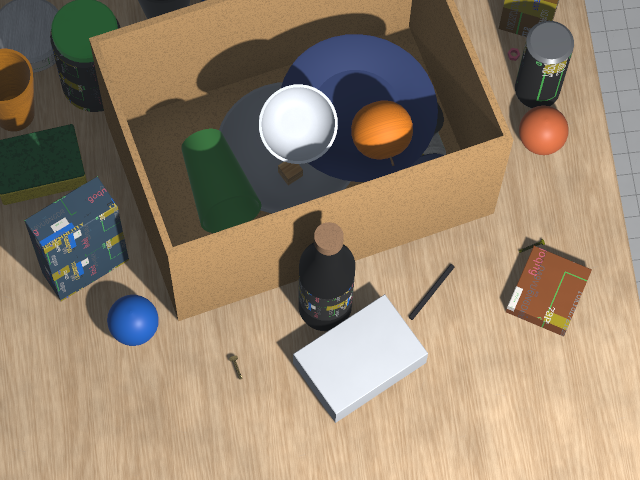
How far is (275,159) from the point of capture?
2401mm

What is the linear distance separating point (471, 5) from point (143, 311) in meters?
0.55

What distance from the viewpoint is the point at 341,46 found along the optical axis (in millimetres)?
2313

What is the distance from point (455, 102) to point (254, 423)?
425 mm

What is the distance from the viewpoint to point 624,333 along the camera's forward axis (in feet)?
7.69

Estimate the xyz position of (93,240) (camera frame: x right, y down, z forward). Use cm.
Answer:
(-24.3, 0.1, 224.4)

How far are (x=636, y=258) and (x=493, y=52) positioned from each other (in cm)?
89.6

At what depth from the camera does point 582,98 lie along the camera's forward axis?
2.44 metres

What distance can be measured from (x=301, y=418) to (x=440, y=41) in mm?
446

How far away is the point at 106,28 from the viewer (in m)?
2.30

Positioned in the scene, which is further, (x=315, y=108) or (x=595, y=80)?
(x=595, y=80)

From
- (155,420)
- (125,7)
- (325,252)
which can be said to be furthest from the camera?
(125,7)

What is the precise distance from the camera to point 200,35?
2287 millimetres

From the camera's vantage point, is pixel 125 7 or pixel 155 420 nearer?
pixel 155 420

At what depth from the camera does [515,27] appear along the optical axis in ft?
8.04

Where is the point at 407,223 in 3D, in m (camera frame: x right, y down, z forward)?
(0.097, -0.018, 2.312)

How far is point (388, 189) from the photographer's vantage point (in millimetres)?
2186

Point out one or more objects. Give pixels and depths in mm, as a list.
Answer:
- box [78,238]: 2213 mm
